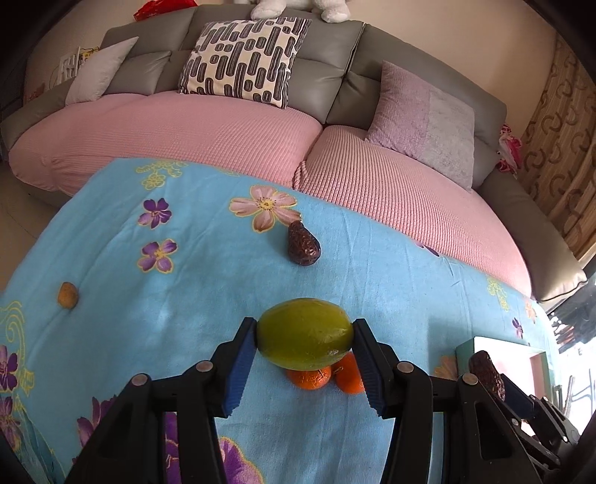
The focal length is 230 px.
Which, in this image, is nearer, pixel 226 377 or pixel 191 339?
pixel 226 377

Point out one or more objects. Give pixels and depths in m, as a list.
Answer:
- blue blanket (186, 298): 0.181 m
- green mango (304, 334): 0.100 m
- sofa (237, 122): 0.442 m

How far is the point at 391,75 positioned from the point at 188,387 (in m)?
0.903

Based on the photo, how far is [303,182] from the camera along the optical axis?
39.8 centimetres

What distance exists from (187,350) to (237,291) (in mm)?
70

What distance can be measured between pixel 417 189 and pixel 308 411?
47.7 cm

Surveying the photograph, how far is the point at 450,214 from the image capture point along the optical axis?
0.426 m

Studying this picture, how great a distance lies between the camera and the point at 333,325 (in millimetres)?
105

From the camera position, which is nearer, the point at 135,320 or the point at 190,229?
the point at 135,320

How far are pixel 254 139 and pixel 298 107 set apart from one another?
425 millimetres

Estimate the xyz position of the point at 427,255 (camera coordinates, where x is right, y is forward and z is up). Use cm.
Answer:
(19.0, 31.1, 1.1)

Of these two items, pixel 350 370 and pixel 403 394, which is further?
pixel 350 370

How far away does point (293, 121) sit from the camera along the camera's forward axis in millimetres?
561

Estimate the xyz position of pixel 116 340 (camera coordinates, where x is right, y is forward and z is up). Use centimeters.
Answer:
(-15.2, 13.4, -6.4)

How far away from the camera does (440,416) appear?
0.542 ft

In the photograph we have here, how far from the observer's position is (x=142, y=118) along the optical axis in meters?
0.381

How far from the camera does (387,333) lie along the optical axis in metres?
0.216

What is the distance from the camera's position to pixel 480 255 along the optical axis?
0.388m
